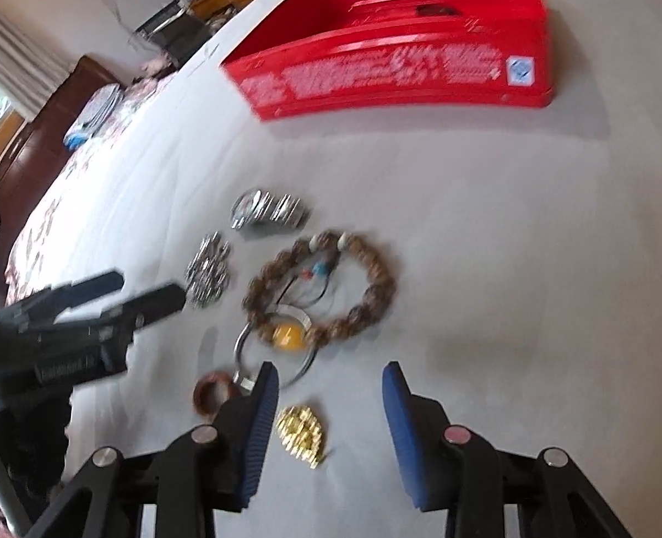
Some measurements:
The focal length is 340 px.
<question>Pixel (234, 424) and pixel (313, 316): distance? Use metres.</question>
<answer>Around 0.094 m.</answer>
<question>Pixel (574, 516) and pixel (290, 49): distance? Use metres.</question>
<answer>Around 0.270 m.</answer>
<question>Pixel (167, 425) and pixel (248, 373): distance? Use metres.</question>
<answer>Around 0.071 m.</answer>
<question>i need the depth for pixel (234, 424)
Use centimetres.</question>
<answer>Around 7.8 cm.</answer>
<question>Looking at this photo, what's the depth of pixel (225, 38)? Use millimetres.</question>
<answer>Around 506 mm.</answer>
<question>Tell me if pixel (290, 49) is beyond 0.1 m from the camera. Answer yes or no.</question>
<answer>Yes.</answer>
